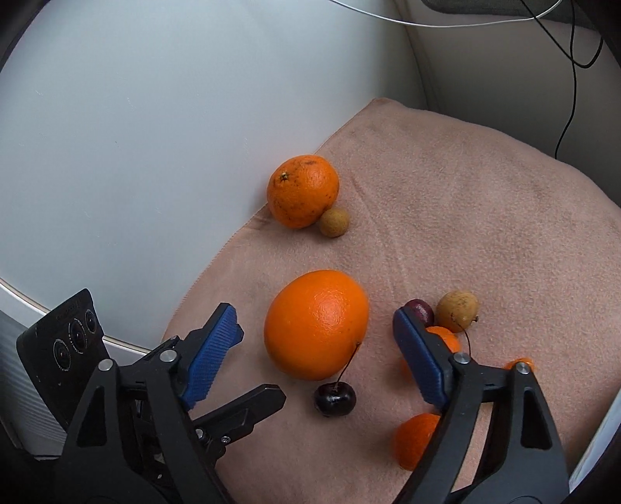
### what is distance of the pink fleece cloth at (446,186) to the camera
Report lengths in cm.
18.2 cm

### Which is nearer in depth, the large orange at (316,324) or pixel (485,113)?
the large orange at (316,324)

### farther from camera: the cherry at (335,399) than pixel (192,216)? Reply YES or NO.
NO

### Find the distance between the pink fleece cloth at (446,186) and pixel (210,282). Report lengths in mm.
262 mm

